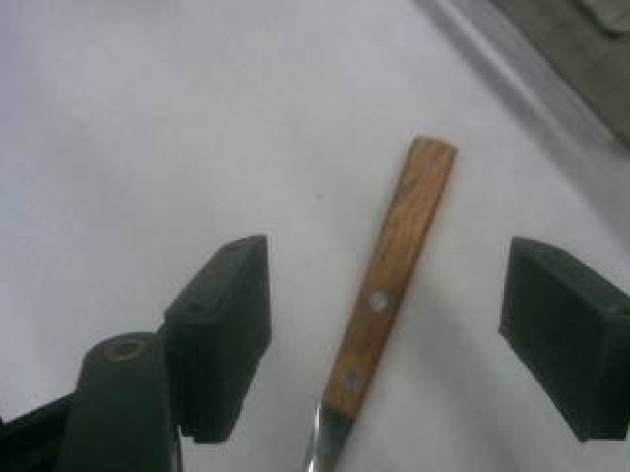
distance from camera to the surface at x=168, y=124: 7.1 inches
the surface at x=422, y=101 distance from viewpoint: 6.4 inches
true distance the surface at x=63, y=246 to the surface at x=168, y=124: 2.5 inches
